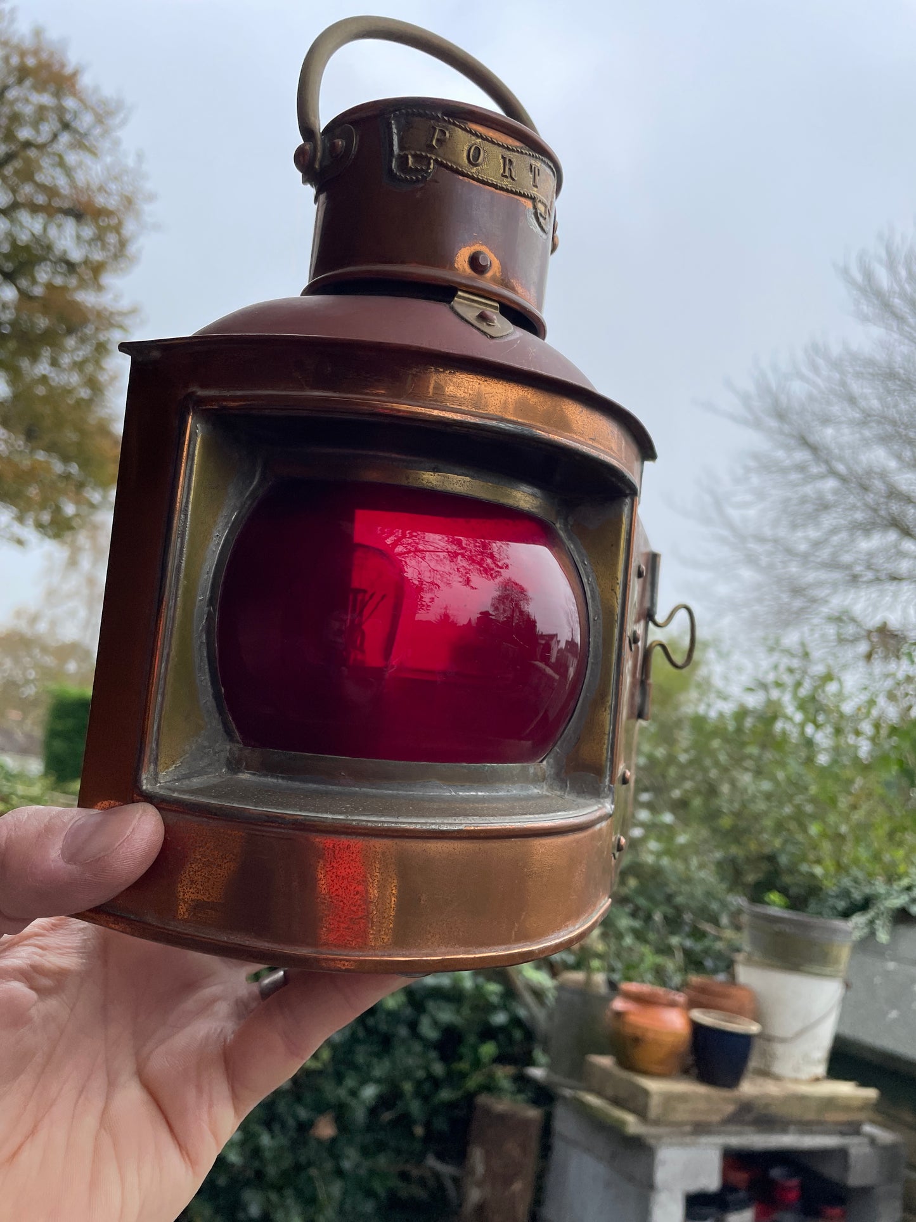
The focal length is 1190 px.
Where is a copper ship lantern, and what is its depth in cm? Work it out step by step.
Position in the image: (381, 576)
Edges: (345, 964), (425, 33)
Size in the image = sqrt((425 - 345)^2 + (964 - 33)^2) = 934 px
Physical size ≈ 23.6 cm
Distance = focal length * physical size / size in the image = 1190 * 23.6 / 934 = 30.1 cm
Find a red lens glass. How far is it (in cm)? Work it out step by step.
Position in the image: (399, 627)
Edges: (220, 605), (582, 649)
Size in the image = sqrt((582 - 220)^2 + (649 - 605)^2) = 365 px
Physical size ≈ 9.2 cm
Distance = focal length * physical size / size in the image = 1190 * 9.2 / 365 = 30.0 cm
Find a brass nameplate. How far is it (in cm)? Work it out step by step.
Position in the image: (470, 159)
Edges: (392, 131), (556, 189)
Size in the image = sqrt((556 - 392)^2 + (189 - 131)^2) = 174 px
Physical size ≈ 4.8 cm
Distance = focal length * physical size / size in the image = 1190 * 4.8 / 174 = 32.8 cm
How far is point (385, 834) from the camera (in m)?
0.286
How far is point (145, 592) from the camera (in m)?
0.294
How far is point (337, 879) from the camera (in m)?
0.285
